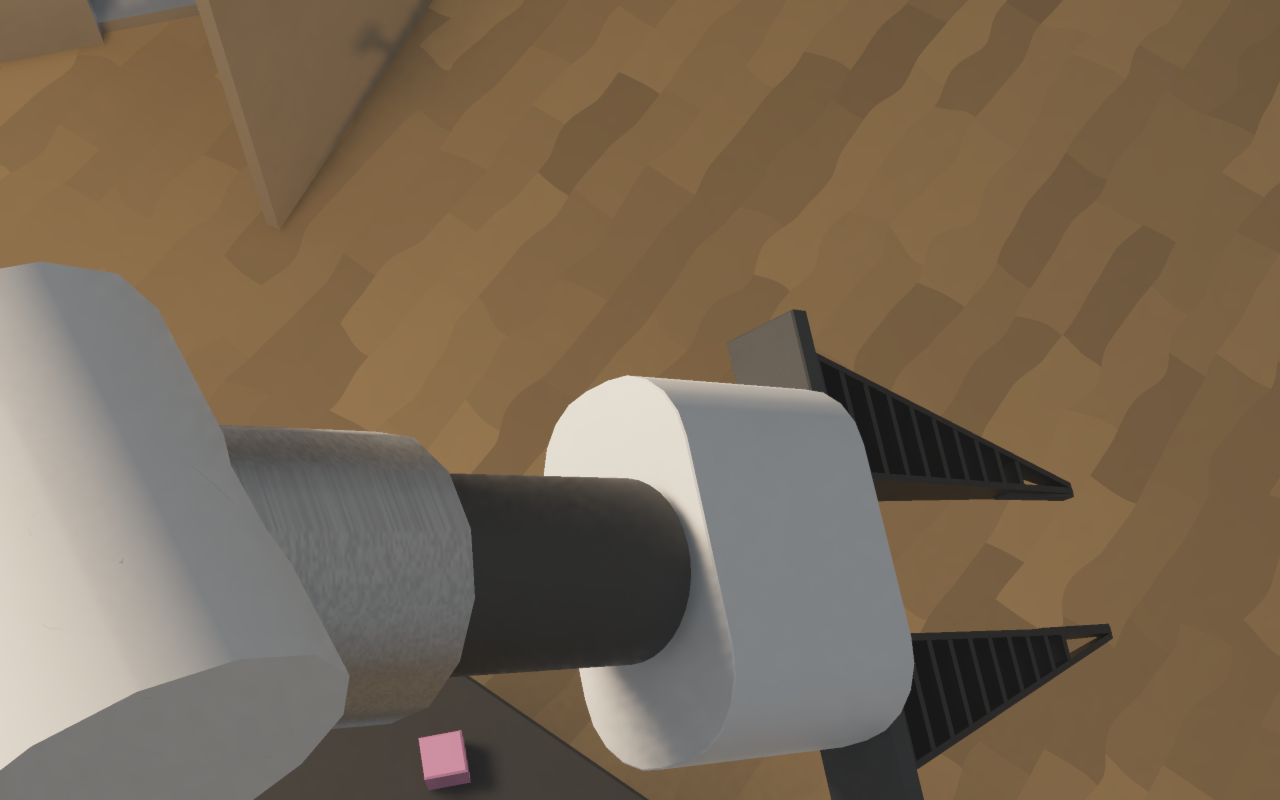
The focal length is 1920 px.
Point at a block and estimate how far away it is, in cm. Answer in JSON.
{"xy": [444, 760], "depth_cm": 84.8}
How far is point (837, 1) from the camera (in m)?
1.961
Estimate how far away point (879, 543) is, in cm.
44.8
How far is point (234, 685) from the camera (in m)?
0.297
